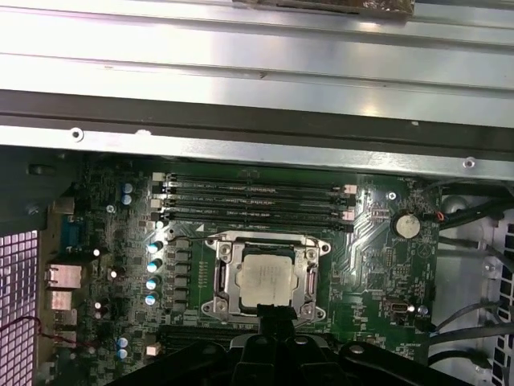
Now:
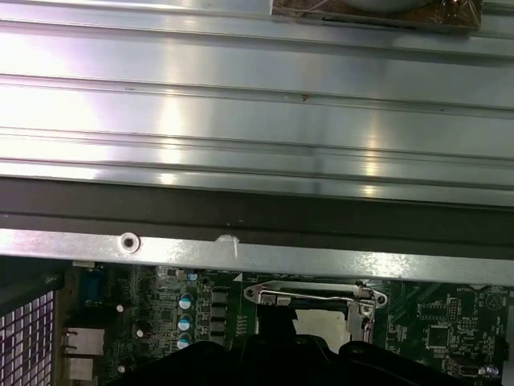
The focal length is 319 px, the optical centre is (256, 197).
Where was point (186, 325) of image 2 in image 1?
[154, 268]
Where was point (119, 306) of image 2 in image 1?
[96, 251]
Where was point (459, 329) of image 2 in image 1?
[394, 274]
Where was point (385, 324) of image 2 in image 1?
[330, 270]
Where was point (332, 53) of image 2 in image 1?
[285, 35]
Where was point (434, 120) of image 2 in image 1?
[375, 94]
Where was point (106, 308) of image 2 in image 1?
[85, 253]
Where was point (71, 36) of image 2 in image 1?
[56, 19]
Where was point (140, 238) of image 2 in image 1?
[83, 131]
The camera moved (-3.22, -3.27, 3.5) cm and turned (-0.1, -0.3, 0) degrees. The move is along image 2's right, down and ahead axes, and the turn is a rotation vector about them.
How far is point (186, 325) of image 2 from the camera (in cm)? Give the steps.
Match in image 1: (154, 268)
Lens distortion: small
With the camera's turn undone = (154, 268) rotated by (0.1, 0.3, 0) degrees = (156, 267)
Parallax in y = 267 − 325 = -58 px
Pixels from centre = 267 − 197 = 70 px
Depth = (focal length × move down − pixels from centre × move ahead) / parallax = (319 × (-3.27) − 70 × 3.5) / (-58) = (-1043.13 − 245) / (-58) = -1288.13 / (-58) = 22.2 cm
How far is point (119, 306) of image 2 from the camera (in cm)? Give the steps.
Match in image 1: (96, 251)
Lens distortion: small
With the camera's turn undone = (96, 251) rotated by (0.1, 0.3, 0) degrees = (98, 250)
Parallax in y = 250 − 306 = -56 px
Pixels from centre = 250 − 197 = 53 px
Depth = (focal length × move down − pixels from centre × move ahead) / parallax = (319 × (-3.27) − 53 × 3.5) / (-56) = (-1043.13 − 185.5) / (-56) = -1228.63 / (-56) = 21.9 cm
